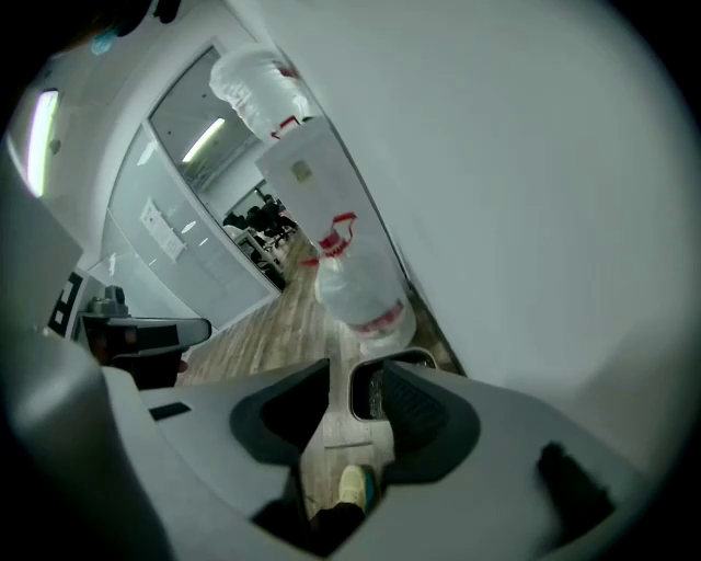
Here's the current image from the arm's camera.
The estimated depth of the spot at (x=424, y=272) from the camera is 37.3 centimetres.
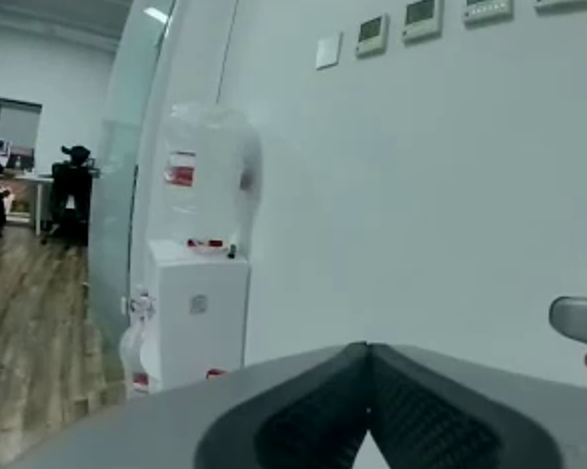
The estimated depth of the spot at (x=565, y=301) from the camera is 13.7 centimetres.
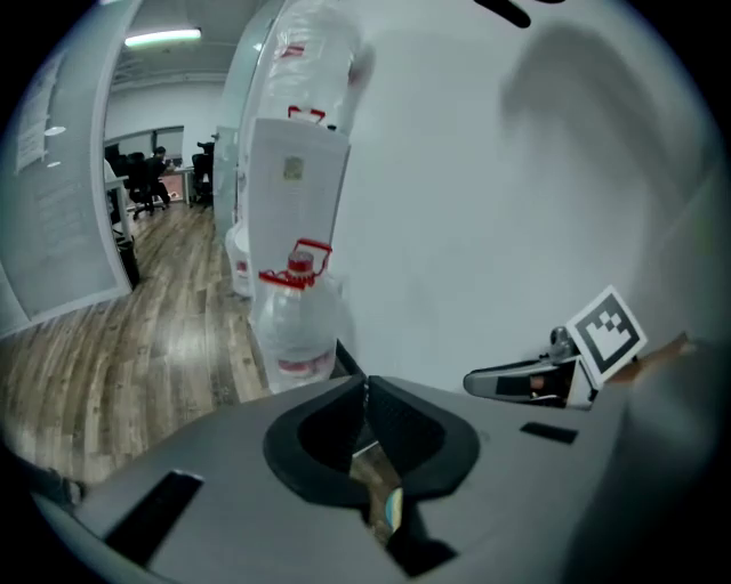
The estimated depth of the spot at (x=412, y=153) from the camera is 30.6 centimetres.
